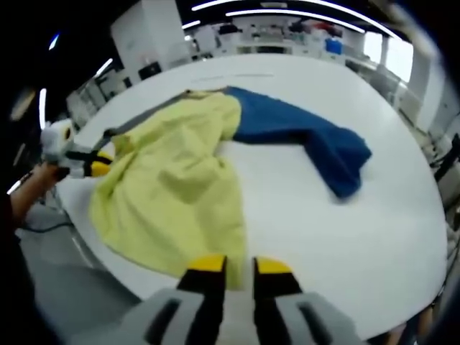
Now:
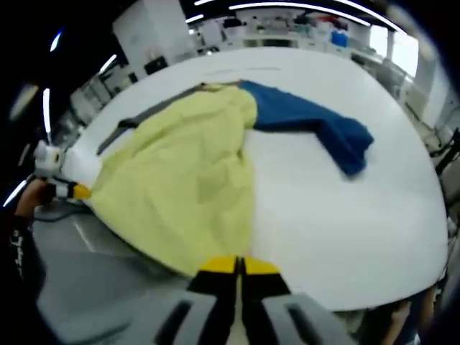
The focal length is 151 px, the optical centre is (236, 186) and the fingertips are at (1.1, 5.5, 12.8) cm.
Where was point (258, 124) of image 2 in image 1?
[240, 134]
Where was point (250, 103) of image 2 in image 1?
[234, 110]
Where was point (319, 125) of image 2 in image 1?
[308, 136]
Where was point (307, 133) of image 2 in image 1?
[294, 145]
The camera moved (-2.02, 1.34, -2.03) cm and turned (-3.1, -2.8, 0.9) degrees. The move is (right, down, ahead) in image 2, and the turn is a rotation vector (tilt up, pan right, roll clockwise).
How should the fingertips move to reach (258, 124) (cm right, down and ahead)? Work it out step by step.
Match in image 1: (240, 134)
Lens distortion: too large to triangulate
Depth by eye: about 22.0 cm
Right of the camera: about 3.5 cm
Down from the camera: about -9.6 cm
Offset = (right, down, depth) - fingertips = (3.5, -9.6, 22.0) - (1.1, 5.5, 12.8) = (2.4, -15.1, 9.2) cm
Between the fingers? no
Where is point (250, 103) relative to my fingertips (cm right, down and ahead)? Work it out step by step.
Match in image 1: (234, 110)
Lens distortion: too large to triangulate
Depth by eye: about 25.2 cm
Right of the camera: about 2.6 cm
Down from the camera: about -15.6 cm
Offset = (right, down, depth) - fingertips = (2.6, -15.6, 25.2) - (1.1, 5.5, 12.8) = (1.5, -21.1, 12.4) cm
Between the fingers? no
